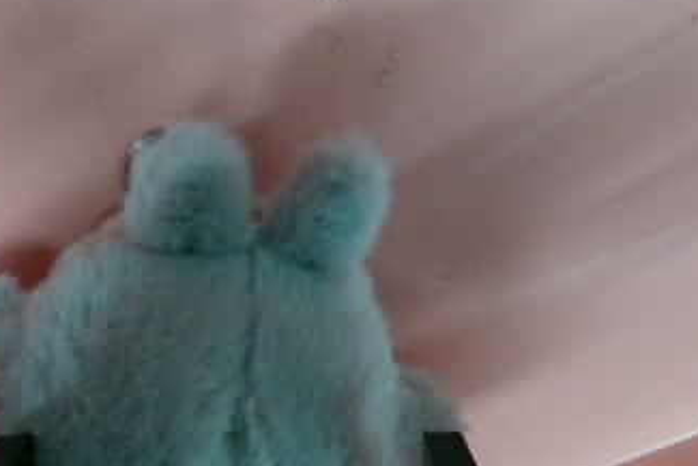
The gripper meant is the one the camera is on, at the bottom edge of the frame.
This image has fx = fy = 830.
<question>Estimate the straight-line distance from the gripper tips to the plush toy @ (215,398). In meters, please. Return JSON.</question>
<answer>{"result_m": 0.026}</answer>
